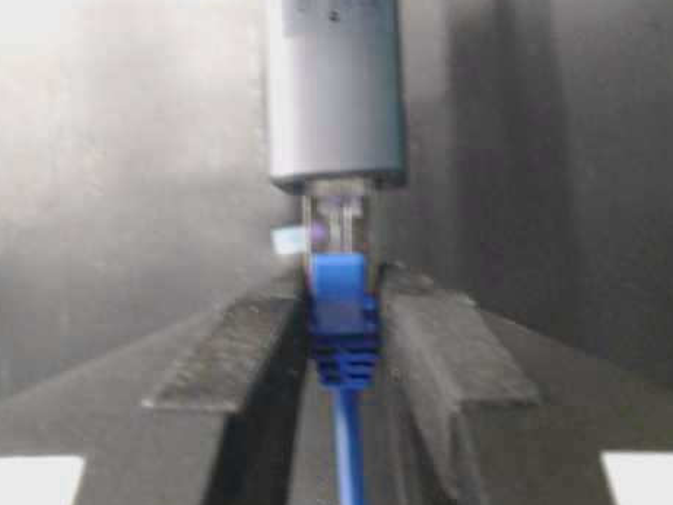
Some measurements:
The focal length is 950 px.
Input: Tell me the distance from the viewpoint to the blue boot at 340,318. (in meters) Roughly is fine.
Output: 0.15 m
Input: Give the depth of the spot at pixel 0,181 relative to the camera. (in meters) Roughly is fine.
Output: 0.24 m
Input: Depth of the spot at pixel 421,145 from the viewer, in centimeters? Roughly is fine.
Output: 23 cm
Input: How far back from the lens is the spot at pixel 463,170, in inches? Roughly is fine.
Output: 9 in
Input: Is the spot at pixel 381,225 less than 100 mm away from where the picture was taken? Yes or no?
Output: No
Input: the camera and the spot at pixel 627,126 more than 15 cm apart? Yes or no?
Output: Yes
